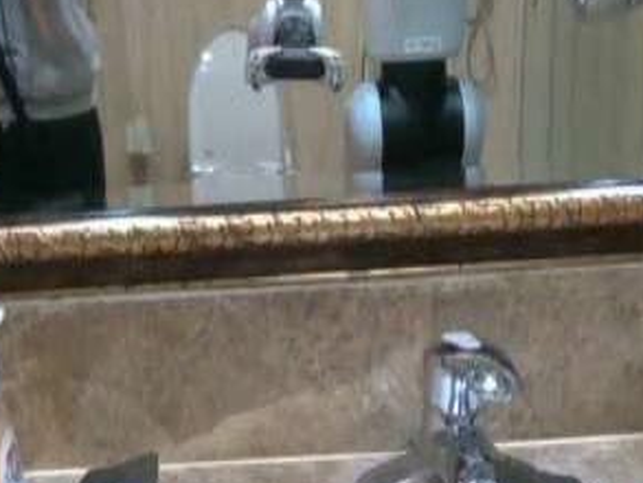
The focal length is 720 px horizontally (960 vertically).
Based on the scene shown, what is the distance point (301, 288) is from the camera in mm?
493

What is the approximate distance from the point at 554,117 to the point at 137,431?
1876 millimetres

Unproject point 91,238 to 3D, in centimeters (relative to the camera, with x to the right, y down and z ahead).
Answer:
(-15.6, -0.2, 47.5)

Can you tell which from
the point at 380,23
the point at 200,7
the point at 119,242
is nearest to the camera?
the point at 119,242

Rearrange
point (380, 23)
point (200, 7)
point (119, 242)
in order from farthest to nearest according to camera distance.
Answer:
point (200, 7) → point (380, 23) → point (119, 242)

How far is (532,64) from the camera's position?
2131 mm

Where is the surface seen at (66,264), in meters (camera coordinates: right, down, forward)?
(-0.175, 0.012, 0.483)

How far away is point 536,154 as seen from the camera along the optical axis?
7.152ft

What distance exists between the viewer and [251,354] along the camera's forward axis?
502 mm

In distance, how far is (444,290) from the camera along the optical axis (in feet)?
1.637

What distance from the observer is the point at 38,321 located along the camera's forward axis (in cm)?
49.0

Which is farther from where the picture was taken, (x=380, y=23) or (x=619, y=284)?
(x=380, y=23)

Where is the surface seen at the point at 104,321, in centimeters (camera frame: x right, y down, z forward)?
(-15.2, 4.2, 49.2)

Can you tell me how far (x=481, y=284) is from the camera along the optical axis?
0.500 meters

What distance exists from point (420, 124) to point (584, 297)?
1.304 feet

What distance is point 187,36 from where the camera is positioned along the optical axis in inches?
75.56

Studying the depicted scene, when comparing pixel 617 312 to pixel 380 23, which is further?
pixel 380 23

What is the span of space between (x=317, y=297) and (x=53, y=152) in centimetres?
83.3

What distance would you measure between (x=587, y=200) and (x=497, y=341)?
0.095 meters

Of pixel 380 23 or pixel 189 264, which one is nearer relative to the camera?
pixel 189 264

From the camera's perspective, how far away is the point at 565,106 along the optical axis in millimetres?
2148

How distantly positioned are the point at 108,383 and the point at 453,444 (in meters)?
0.241

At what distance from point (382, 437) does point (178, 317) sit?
163mm
